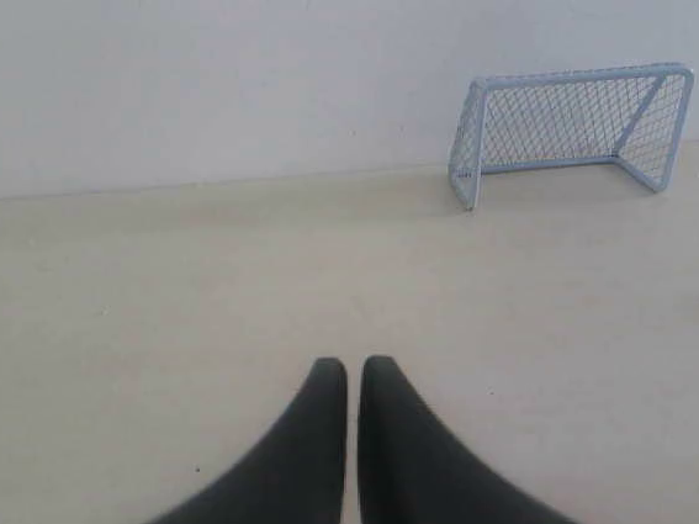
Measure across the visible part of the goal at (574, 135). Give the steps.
True span ≈ 22.5 cm
Edges: (453, 145), (684, 126)
Apparent span = √((684 - 453)² + (145 - 126)²) = 232 px
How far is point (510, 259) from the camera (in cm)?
52.2
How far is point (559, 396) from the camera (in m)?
0.38
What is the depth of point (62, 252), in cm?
58.0
